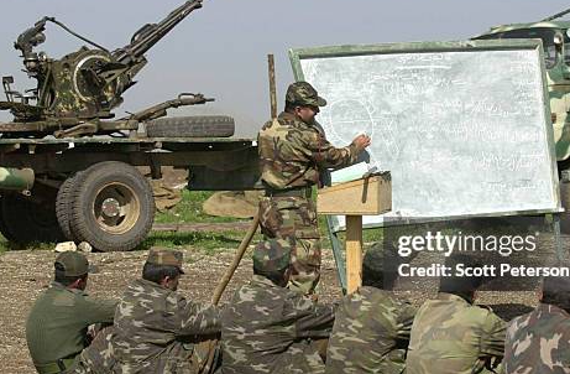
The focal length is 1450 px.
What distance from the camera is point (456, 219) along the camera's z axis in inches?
435

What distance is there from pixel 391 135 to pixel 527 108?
3.61ft

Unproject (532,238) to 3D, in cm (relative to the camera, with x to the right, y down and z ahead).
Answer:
(219, 45, 1281)

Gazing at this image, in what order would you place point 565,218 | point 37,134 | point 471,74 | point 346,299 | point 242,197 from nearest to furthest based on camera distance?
point 346,299 < point 471,74 < point 565,218 < point 37,134 < point 242,197

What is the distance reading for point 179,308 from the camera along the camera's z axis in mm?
8672

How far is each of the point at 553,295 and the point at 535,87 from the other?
174 inches

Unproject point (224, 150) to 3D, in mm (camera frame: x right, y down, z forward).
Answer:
(-814, -491, 19548)

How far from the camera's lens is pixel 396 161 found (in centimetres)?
1083

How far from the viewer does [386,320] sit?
7.62 metres

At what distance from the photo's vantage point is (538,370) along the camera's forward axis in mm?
6822

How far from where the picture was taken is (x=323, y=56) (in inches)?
420

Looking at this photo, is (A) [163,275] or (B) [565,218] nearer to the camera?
(A) [163,275]

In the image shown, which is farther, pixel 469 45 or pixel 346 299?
pixel 469 45

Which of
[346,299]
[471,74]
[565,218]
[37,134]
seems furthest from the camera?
[37,134]

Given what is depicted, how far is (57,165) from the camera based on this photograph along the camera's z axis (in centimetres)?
1852

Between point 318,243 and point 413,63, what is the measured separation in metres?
1.64

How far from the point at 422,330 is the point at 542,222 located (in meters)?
7.89

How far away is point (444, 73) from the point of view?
10.9 meters

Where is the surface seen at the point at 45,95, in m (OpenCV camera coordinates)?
(-3.27, -1.24, 19.84)

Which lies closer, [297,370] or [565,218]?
[297,370]

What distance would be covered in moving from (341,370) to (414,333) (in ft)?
1.95

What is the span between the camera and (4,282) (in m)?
15.1

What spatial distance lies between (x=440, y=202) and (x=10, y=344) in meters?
3.49
